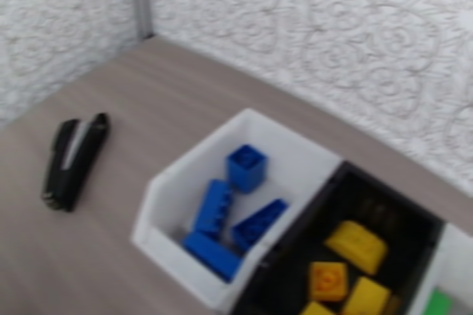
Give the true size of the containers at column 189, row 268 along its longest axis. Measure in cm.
18.6 cm
